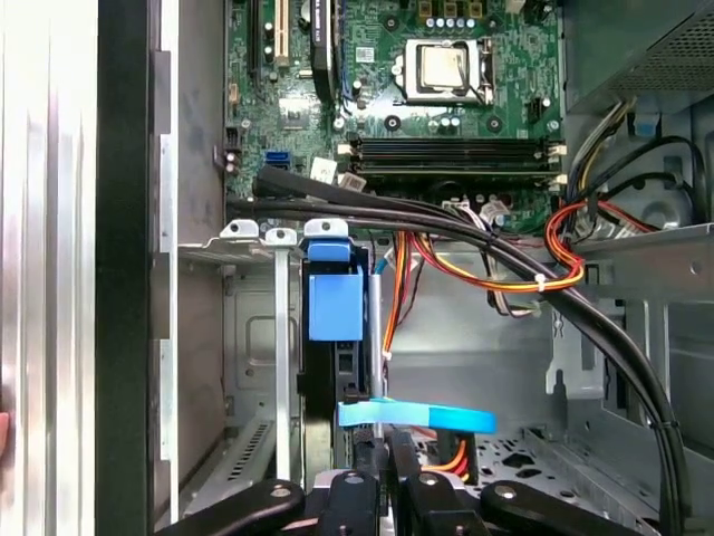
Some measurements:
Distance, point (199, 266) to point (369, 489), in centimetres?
18.9
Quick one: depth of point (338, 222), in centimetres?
17.4
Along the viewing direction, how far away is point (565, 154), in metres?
0.330
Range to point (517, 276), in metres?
0.266
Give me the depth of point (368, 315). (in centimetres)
18.3
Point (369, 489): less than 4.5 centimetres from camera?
no
